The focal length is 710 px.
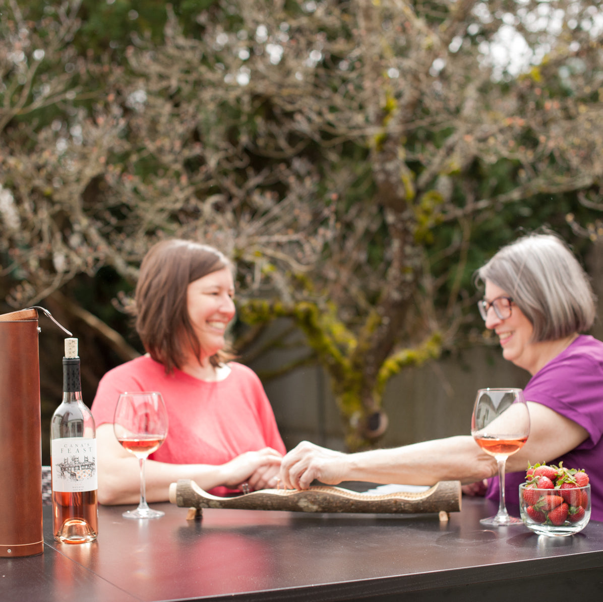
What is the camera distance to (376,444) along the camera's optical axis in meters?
5.86

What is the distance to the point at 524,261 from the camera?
1.87 metres

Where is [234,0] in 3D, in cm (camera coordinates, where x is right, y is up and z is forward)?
(-51, 228, 544)

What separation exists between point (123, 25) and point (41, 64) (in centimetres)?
86

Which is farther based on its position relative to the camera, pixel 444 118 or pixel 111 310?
pixel 111 310

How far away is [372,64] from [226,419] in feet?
11.3

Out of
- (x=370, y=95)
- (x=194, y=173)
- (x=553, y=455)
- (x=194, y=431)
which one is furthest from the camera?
(x=194, y=173)

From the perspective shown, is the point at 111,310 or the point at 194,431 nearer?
the point at 194,431

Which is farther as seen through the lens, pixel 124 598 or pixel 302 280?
pixel 302 280

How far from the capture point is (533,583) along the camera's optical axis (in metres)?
1.22

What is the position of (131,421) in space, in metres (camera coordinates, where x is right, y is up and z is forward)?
(-0.37, -0.26, 1.56)

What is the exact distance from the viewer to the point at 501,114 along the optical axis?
5.16 metres

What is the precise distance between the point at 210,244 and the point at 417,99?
5.82ft

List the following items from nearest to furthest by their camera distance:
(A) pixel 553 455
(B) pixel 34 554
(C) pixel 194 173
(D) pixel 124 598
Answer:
(D) pixel 124 598 < (B) pixel 34 554 < (A) pixel 553 455 < (C) pixel 194 173

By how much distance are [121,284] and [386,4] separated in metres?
3.57

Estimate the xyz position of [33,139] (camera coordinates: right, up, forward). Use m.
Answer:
(-2.04, 1.23, 5.43)

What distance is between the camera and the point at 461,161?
17.0ft

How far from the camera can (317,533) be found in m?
1.42

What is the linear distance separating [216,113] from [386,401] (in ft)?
12.6

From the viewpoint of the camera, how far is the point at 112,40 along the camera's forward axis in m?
5.74

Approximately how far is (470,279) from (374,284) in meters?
0.85

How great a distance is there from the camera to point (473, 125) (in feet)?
17.0

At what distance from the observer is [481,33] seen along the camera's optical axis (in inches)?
221
